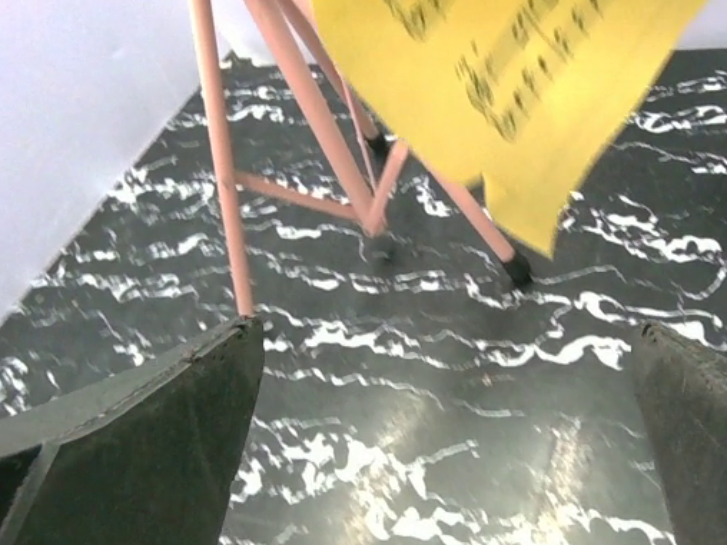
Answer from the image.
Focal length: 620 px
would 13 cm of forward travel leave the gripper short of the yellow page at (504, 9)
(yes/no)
no
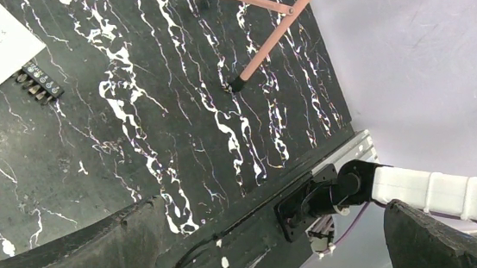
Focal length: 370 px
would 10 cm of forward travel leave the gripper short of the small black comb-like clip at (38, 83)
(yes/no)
yes
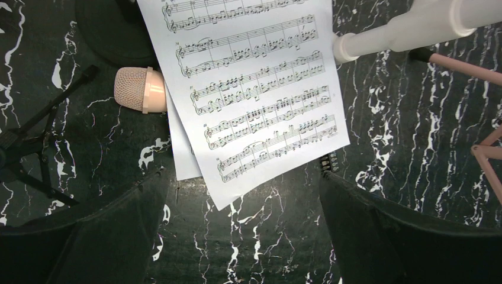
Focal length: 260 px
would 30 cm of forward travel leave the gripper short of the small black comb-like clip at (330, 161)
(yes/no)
no
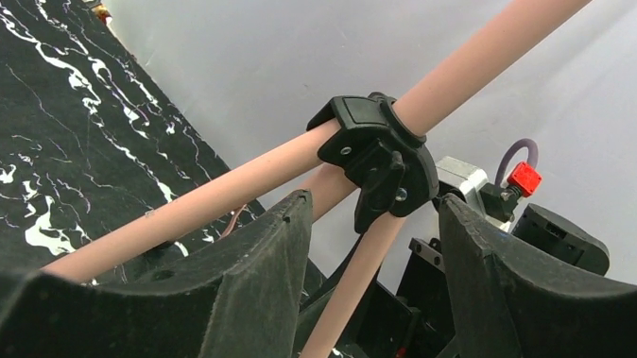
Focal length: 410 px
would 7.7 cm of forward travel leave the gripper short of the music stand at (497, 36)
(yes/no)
no
